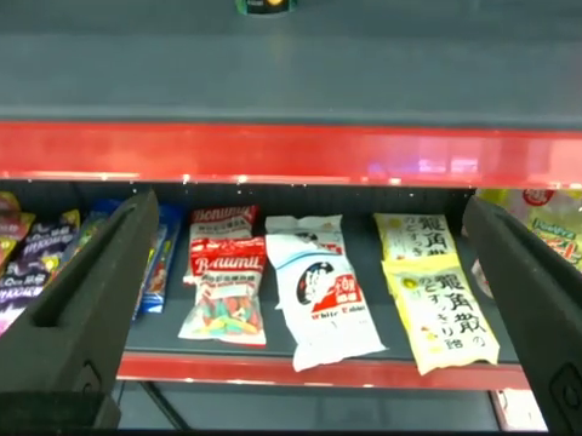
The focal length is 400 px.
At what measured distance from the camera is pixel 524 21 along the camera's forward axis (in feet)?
1.276

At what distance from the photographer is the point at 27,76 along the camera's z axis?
0.297 m

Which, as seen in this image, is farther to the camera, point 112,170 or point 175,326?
point 175,326

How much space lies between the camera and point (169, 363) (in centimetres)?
52.4

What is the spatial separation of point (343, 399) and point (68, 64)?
0.786 meters

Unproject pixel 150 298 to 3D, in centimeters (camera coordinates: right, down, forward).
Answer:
(-20.4, 11.8, 57.5)

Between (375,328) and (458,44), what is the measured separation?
36.4 centimetres

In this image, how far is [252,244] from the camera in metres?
0.616

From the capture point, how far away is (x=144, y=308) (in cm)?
57.4

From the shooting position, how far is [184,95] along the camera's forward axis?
0.275 metres

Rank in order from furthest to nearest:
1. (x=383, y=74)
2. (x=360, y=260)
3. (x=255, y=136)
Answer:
(x=360, y=260) > (x=383, y=74) > (x=255, y=136)

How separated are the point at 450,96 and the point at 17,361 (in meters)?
0.282

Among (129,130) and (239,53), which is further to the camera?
(239,53)

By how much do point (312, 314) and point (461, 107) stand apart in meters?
0.355

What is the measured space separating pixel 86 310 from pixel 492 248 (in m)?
0.108

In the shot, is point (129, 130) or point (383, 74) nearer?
point (129, 130)

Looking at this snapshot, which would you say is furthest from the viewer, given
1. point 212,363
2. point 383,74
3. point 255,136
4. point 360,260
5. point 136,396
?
point 136,396

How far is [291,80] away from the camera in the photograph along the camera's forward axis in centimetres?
28.9

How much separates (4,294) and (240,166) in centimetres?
54.0

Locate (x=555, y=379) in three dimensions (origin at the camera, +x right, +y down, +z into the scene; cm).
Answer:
(5.8, 3.6, 8.7)

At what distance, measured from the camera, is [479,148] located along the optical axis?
263mm

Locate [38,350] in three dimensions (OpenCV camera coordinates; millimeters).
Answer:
(-47, 25, 72)

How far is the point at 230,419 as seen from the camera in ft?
2.659
